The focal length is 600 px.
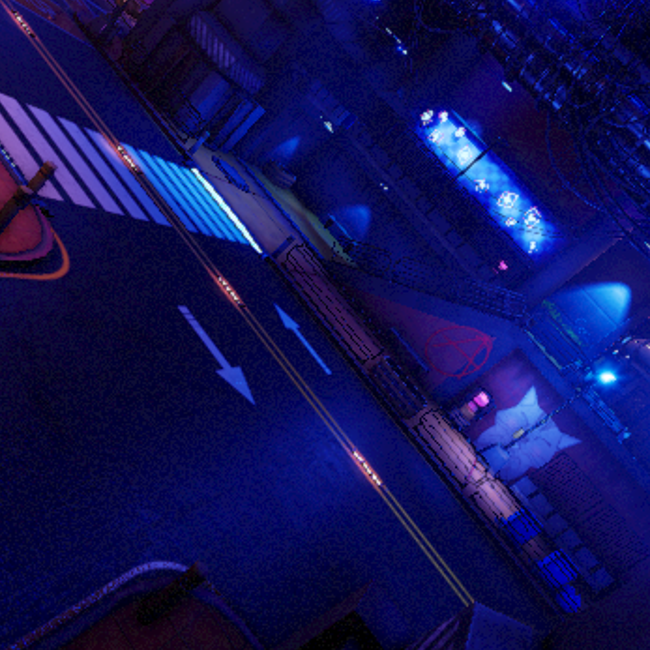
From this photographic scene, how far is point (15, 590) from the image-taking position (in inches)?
247

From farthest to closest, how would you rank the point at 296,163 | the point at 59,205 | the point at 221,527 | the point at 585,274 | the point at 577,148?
the point at 585,274, the point at 296,163, the point at 577,148, the point at 59,205, the point at 221,527

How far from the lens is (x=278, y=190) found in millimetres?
31506

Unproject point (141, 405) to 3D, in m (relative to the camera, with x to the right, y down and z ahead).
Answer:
(-3.18, 1.40, 10.21)

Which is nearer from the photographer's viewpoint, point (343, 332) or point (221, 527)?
point (221, 527)

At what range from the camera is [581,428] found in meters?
24.6

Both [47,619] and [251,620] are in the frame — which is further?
[251,620]

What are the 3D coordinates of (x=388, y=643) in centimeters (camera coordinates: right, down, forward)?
(59, 298, 556)

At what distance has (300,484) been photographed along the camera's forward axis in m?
12.5

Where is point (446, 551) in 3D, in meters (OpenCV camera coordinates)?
(3.25, 6.11, 16.08)

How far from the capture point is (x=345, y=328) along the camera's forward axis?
23.1 metres

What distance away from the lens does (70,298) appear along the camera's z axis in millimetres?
10784

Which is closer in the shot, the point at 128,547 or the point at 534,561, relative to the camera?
the point at 128,547

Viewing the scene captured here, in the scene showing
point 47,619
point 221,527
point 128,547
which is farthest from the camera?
point 221,527

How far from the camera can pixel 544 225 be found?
36.8 meters

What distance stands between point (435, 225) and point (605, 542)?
56.6 ft

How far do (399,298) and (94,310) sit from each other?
57.1 feet

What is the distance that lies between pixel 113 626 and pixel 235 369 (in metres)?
7.63

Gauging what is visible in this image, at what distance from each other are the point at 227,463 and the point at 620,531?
19380mm

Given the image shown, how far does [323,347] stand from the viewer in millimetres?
20056

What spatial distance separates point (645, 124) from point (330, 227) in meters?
18.8

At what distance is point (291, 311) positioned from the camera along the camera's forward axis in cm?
2008

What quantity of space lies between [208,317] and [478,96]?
30515 millimetres
